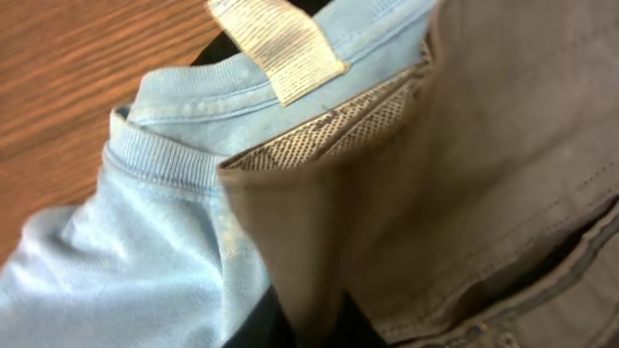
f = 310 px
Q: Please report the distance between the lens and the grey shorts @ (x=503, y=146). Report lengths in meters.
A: Approx. 0.11 m.
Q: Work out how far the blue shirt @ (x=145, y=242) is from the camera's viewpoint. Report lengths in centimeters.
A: Approx. 13 cm.
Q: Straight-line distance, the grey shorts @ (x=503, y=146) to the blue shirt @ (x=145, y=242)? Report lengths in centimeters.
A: Approx. 15 cm.
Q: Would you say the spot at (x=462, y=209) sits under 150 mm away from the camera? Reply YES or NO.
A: YES.
